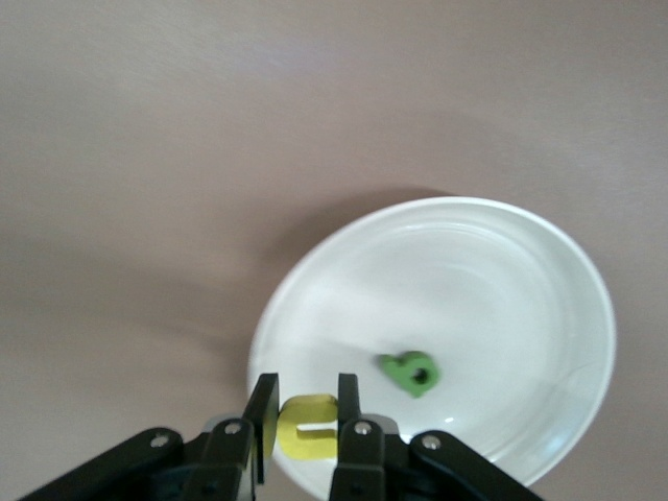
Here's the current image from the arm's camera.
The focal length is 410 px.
Query: Distance, the spot at pixel column 41, row 94 to the spot at pixel column 590, row 195 in metres?
Result: 0.285 m
Query: Find a beige plate. Give the pixel, then the depth in metres.
Result: column 522, row 271, 0.219 m
Query: Depth to the spot at pixel column 396, row 352, please. Give it in metres.
Result: 0.233 m
